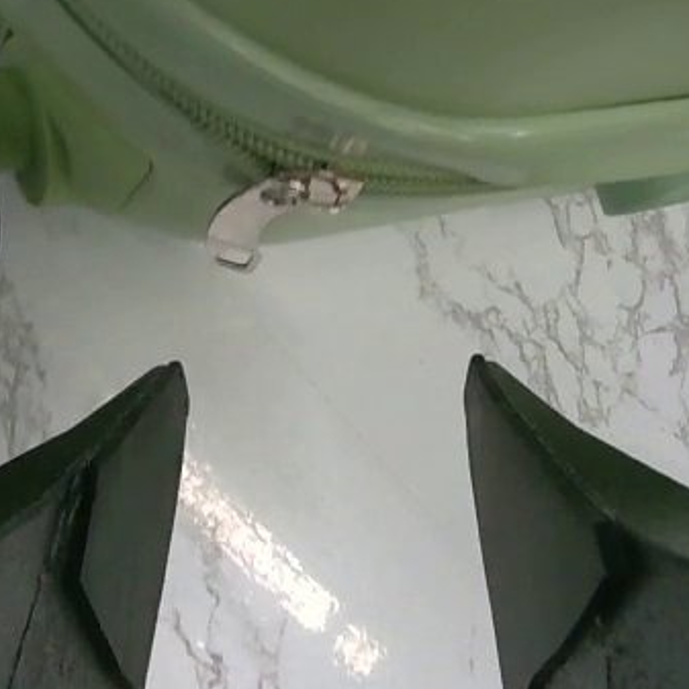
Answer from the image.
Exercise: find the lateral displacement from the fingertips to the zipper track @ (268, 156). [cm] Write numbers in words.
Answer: One centimetre to the left
